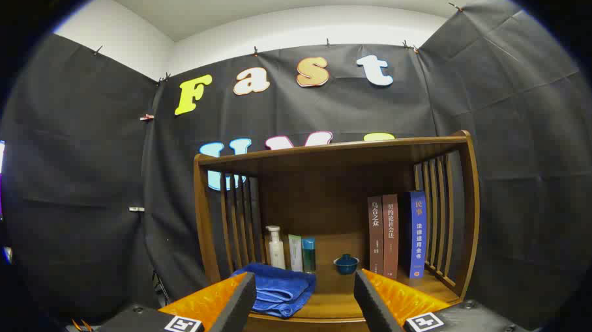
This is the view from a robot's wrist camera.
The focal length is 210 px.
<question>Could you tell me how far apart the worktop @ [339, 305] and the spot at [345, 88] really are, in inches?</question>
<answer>Estimated: 52.8 in.</answer>
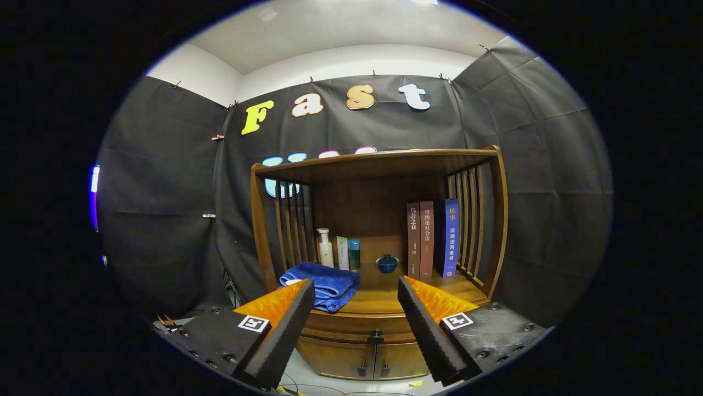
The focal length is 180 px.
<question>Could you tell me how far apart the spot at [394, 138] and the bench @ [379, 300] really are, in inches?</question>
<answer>Estimated: 43.3 in.</answer>
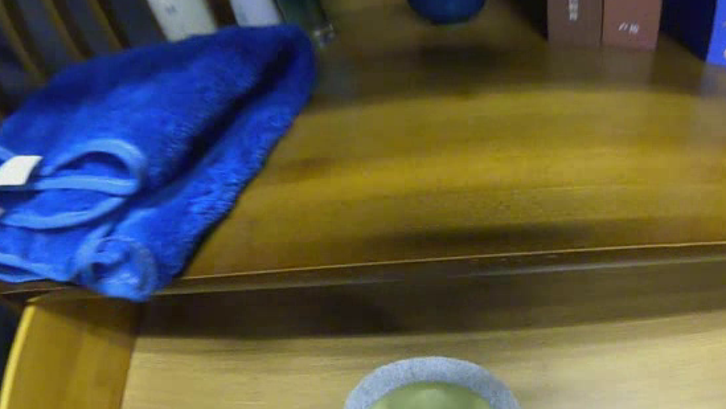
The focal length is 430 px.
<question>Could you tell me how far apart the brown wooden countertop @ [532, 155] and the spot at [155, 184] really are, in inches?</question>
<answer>Estimated: 5.8 in.</answer>
